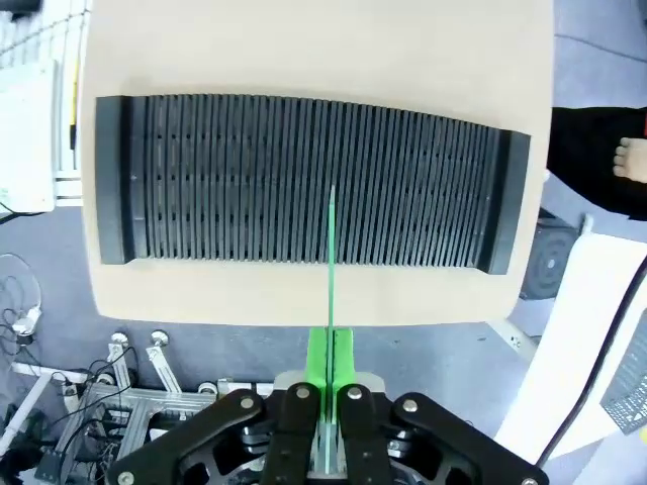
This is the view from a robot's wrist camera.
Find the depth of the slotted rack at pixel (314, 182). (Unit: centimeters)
around 37.5 cm
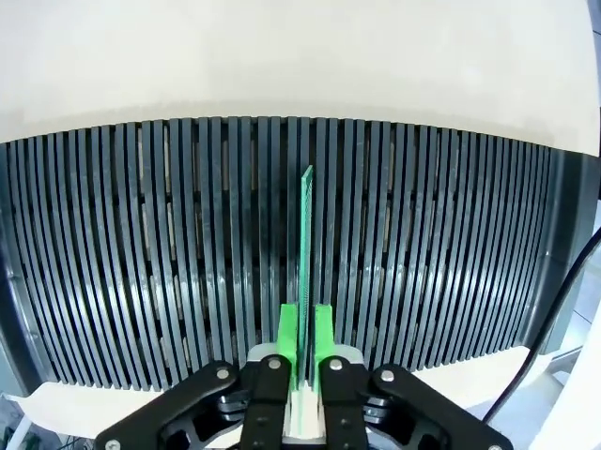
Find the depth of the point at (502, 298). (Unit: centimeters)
around 23.3 cm
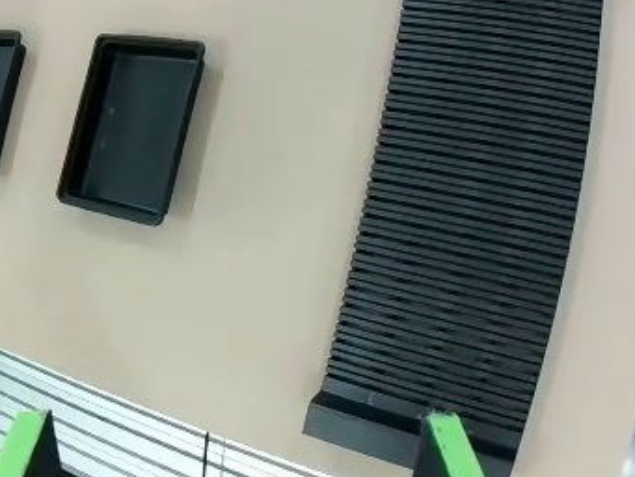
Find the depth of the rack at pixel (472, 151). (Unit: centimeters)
around 54.9 cm
